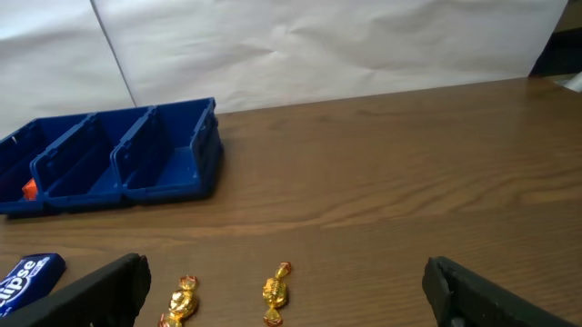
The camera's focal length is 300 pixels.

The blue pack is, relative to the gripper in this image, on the left.
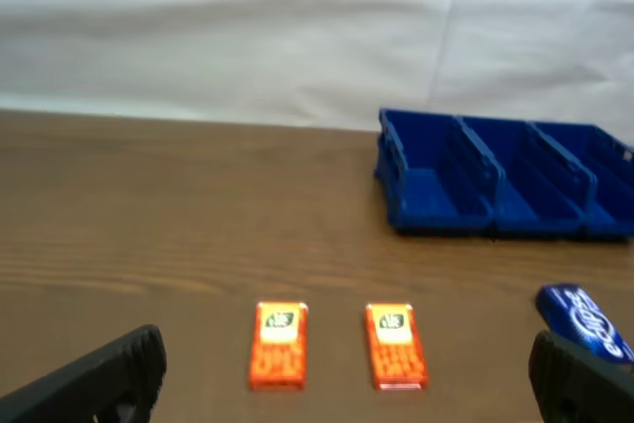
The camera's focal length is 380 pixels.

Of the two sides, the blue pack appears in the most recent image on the right.
